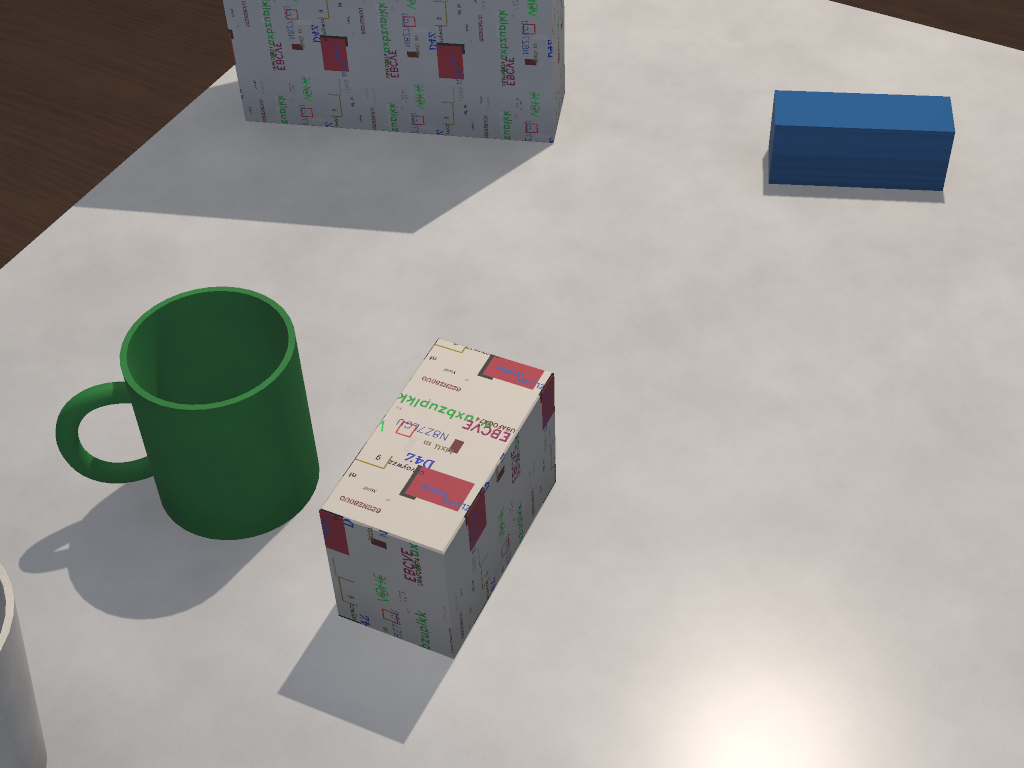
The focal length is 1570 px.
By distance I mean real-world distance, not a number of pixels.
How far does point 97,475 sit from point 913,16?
70.02 inches

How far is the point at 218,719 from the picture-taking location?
0.67 m

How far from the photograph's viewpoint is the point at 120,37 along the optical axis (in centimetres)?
225.7

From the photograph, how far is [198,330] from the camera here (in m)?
0.74

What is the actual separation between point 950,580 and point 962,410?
10.7cm

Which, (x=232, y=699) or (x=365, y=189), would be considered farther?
(x=365, y=189)

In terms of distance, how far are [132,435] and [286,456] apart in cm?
11.0

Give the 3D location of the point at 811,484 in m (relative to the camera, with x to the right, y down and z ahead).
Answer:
(0.142, 0.048, 0.746)

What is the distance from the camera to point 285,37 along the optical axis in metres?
0.91

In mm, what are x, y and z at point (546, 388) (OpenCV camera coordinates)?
(15, 2, 694)

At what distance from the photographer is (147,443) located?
70.7 centimetres

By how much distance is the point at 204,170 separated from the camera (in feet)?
3.04

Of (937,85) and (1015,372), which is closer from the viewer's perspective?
(1015,372)

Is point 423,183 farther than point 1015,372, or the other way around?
point 423,183

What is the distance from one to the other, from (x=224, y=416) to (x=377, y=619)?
0.11 metres

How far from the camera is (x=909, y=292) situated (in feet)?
2.74

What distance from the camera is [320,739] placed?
658 mm

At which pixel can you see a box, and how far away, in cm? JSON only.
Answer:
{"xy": [441, 496], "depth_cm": 65.0}
